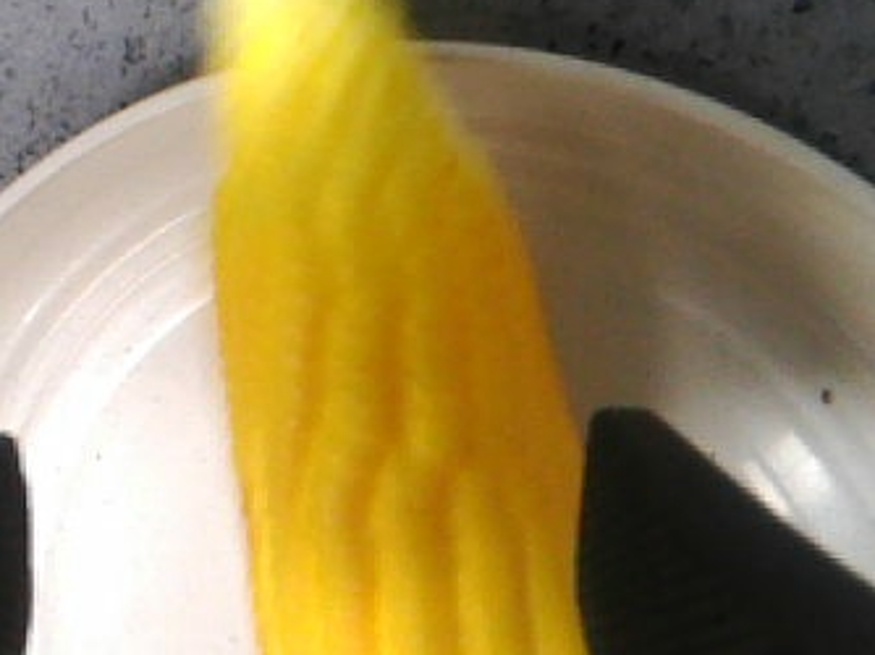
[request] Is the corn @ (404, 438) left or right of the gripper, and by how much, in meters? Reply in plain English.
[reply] The TCP must translate sideways to align with the corn @ (404, 438), by 0.012 meters right.
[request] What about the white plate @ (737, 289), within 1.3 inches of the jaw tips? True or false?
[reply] false
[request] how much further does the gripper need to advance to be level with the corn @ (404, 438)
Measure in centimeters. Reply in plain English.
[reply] Projected onto the approach axis, the distance from the fingertips to the corn @ (404, 438) comes to 2.9 centimeters.
